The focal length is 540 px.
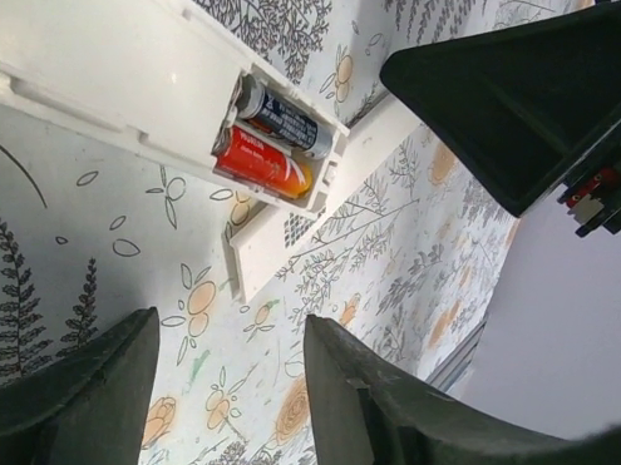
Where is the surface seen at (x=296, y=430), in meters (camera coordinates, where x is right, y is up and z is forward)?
(-0.008, -0.105, 0.283)

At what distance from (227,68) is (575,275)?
0.669 meters

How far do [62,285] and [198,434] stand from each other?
101 mm

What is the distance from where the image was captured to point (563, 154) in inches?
7.15

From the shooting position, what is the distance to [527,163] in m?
0.192

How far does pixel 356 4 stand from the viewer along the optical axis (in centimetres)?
18.8

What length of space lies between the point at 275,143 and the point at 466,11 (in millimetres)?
184

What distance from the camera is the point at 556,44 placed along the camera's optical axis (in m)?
0.185

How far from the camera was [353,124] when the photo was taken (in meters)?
0.217

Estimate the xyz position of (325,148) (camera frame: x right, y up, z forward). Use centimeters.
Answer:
(0.4, 2.3, 15.4)

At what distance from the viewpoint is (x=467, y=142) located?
20.2 cm

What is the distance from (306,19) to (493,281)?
1.852ft

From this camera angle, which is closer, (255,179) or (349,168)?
(255,179)

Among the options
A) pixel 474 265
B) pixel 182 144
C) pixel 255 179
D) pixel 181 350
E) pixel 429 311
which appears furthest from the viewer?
pixel 474 265

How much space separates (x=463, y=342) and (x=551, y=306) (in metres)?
0.130

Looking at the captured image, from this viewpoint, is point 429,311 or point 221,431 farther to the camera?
point 429,311

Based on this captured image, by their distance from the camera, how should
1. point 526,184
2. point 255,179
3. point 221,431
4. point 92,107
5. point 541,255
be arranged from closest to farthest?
point 92,107
point 255,179
point 526,184
point 221,431
point 541,255

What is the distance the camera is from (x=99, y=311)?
0.130 m

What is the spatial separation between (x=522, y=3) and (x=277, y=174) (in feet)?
0.951

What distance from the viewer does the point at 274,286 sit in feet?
0.675

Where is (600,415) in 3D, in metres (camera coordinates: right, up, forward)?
(0.351, -0.226, 0.700)

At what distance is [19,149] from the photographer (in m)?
0.098
